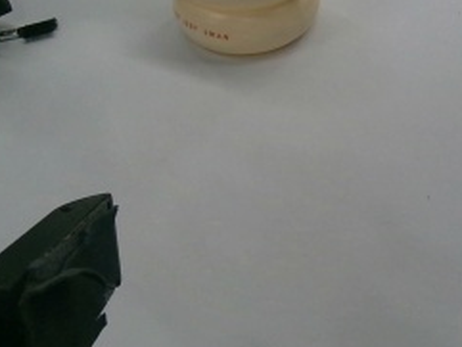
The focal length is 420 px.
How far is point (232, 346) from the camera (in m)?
0.172
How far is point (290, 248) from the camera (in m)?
0.196
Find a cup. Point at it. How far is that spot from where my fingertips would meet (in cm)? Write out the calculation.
Where the fingertips would meet: pixel (290, 227), depth ≈ 11.2 cm
Cup: pixel (244, 8), depth ≈ 24.9 cm
Ahead = object depth − fingertip depth = 24.9 − 11.2 = 13.7 cm
Right of the fingertips ≈ -1.7 cm
Down from the fingertips ≈ -12.1 cm
Straight-line distance = √(ahead² + right² + down²) = √(13.7² + (-1.7)² + (-12.1)²) = 18.4 cm
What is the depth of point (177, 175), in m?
0.226
